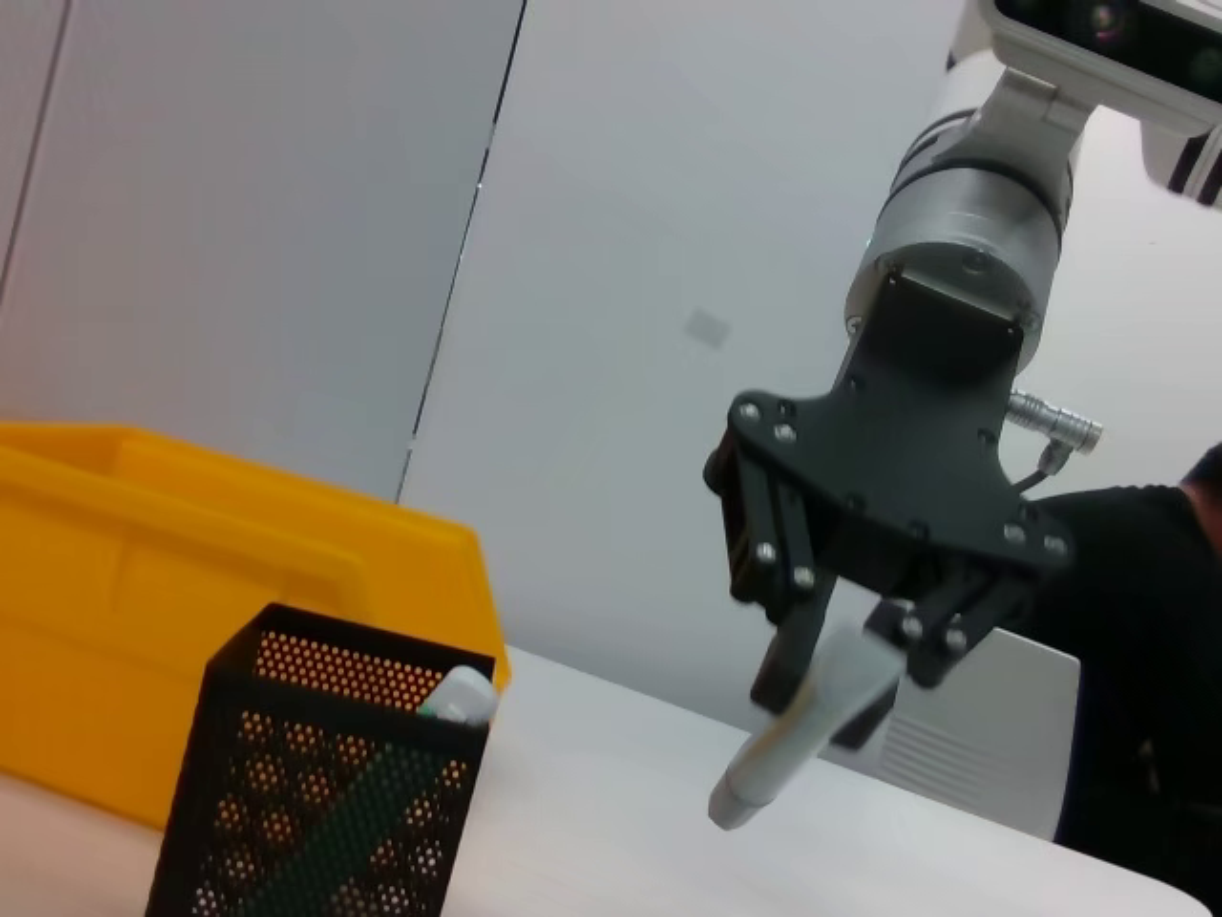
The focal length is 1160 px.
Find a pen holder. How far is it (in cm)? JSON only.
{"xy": [319, 797], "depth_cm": 28.4}
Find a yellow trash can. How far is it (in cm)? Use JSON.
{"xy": [146, 543], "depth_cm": 41.9}
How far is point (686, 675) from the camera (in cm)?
87.1
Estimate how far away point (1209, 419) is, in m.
1.801
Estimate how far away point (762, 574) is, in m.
0.301
